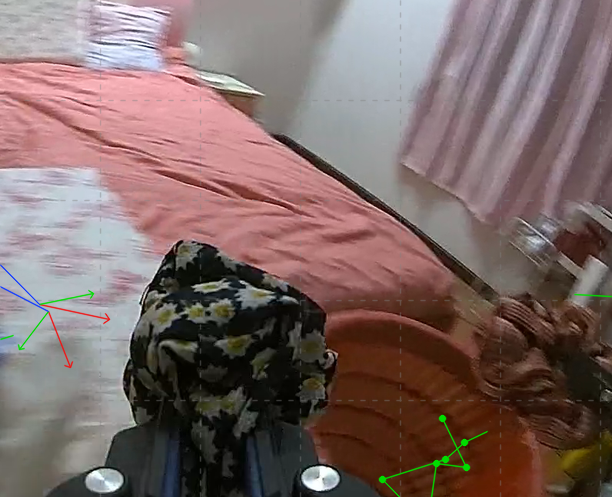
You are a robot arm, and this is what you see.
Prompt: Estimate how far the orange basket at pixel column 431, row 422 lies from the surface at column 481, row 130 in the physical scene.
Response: 2.27 meters

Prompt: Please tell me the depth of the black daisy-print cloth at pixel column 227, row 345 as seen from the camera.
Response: 0.09 meters

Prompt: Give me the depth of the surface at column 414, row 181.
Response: 2.79 meters

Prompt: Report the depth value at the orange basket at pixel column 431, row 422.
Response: 0.50 meters

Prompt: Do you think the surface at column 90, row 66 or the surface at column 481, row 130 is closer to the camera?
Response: The surface at column 90, row 66

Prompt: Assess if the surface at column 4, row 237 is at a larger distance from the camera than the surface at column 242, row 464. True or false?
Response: True

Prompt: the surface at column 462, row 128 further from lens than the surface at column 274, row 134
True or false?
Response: False

